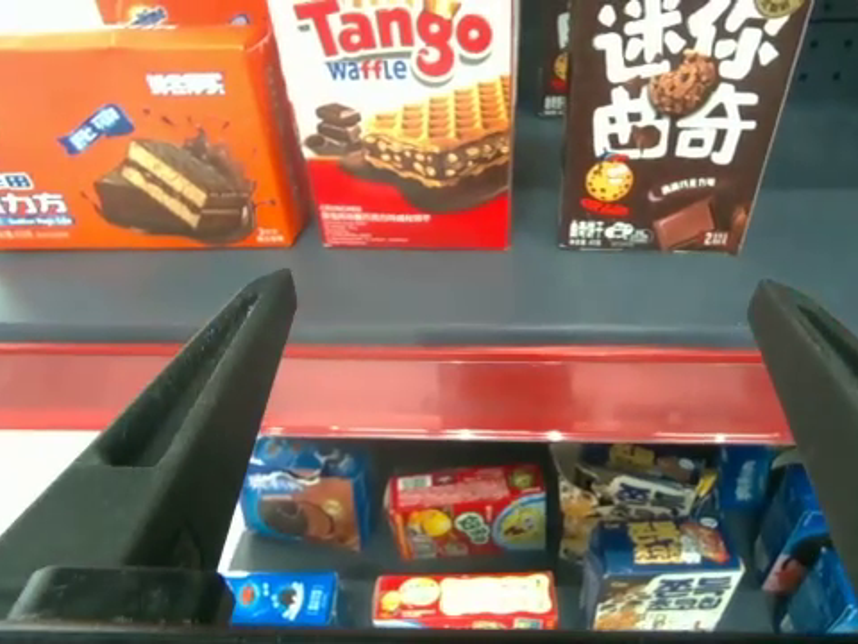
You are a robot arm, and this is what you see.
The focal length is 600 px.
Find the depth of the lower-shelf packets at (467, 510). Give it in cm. 56.4 cm
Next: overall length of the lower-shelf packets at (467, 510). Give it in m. 0.147 m
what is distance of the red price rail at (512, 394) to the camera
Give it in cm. 25.3 cm
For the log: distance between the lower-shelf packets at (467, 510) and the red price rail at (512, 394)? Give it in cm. 34.3 cm
